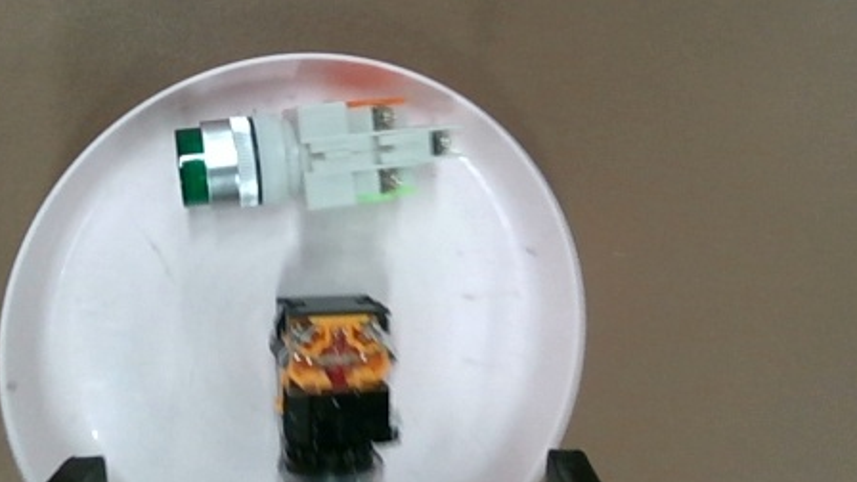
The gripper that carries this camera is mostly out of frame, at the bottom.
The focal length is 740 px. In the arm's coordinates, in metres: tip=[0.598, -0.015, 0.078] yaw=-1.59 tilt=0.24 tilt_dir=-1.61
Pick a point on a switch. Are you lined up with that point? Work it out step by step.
Switch: at (331, 396)
Going straight down, the gripper lands at: (297, 379)
Error right in the picture ≈ 0.010 m
Error up in the picture ≈ -0.005 m
Picture right, in the arm's axes = (cos(yaw), sin(yaw)) = (cos(-1.59), sin(-1.59)) = (-0.019, -1.000)
Picture up, in the arm's axes = (-sin(yaw), cos(yaw)) = (1.000, -0.019)
Move = error right · picture right + error up · picture up = 0.010 · (-0.019, -1.000) + (-0.005) · (1.000, -0.019) = (-0.005, -0.010) m
Goal = tip + move = (0.598, -0.015) + (-0.005, -0.010) = (0.593, -0.025) m
Length of the move = √((-0.005)² + (-0.010)²) = 0.011 m
Lined up (within 0.02 m)? 0.011 < 0.02, so yes
